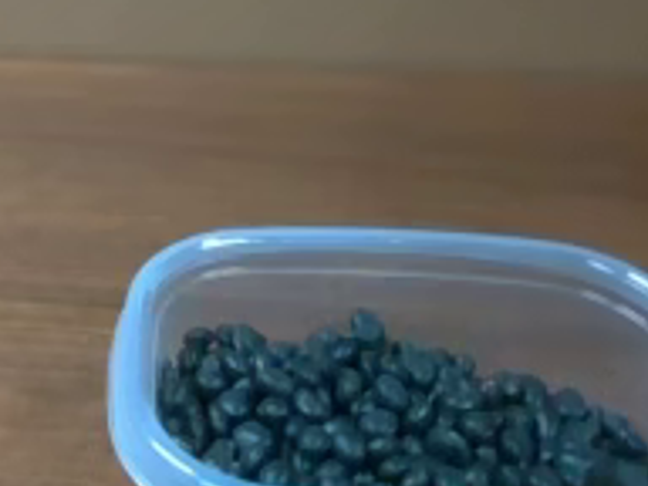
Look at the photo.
Q1. Estimate how far from the lens pixel x=227, y=129 is.
A1. 55.5 cm

Q2. From the viewpoint of this shot, is pixel x=298, y=62 under 100 cm away? Reply YES or NO.
A2. YES

Q3. Quick check: how far is pixel x=497, y=163 from pixel x=298, y=153?
A3. 9.5 cm

